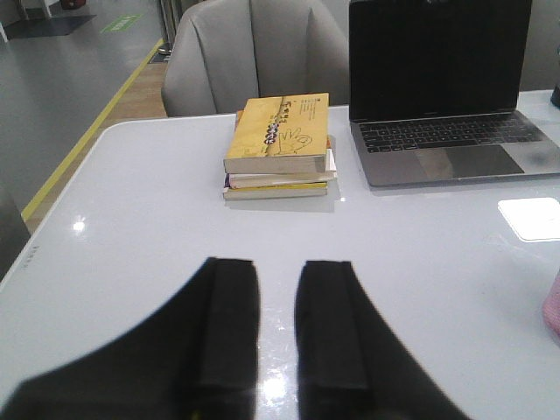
How far does the surface at (458, 48) lie from the point of view of this shot?
a: 1.397 m b: 0.391 m c: 0.739 m
c
What's the depth to the surface at (147, 122)?
a: 1.615 m b: 0.465 m c: 0.867 m
c
What is the distance between the camera and the surface at (522, 219)?
a: 0.324 m b: 0.550 m
b
Work out how far the surface at (522, 219) is from the surface at (416, 374).
a: 0.554 m b: 0.263 m
a
